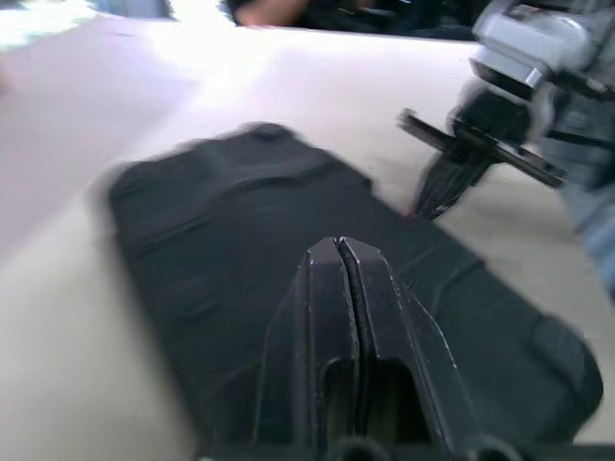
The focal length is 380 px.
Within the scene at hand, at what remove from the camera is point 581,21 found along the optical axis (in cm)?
21.6

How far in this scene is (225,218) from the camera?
0.731ft

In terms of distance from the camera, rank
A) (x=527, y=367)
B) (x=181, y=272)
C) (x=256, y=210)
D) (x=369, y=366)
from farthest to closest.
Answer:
(x=256, y=210) → (x=181, y=272) → (x=527, y=367) → (x=369, y=366)

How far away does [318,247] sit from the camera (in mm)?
85

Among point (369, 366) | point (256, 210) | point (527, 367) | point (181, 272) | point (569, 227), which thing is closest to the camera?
point (369, 366)

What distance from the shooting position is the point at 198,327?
0.167 meters

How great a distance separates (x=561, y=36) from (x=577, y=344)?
0.544 feet

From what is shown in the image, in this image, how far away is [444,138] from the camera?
27.1cm

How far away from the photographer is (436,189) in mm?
255

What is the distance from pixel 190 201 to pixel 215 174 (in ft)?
0.108

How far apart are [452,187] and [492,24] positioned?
0.321ft

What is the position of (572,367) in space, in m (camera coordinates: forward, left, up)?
(0.153, -0.108, -0.056)

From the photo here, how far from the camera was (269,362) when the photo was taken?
6.1cm

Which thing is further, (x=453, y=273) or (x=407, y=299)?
(x=453, y=273)

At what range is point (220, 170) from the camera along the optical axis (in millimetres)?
263

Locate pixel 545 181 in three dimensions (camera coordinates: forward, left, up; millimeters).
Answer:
(243, -153, 32)

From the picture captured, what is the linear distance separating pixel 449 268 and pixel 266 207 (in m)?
0.109

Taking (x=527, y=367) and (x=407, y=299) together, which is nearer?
(x=407, y=299)

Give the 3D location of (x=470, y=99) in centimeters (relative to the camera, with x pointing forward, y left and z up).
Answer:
(24.8, -10.6, 8.7)

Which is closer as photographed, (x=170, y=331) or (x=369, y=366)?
(x=369, y=366)

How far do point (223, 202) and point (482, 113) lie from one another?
174 mm

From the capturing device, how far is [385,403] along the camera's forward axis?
6.0cm

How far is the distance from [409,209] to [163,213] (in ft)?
0.555
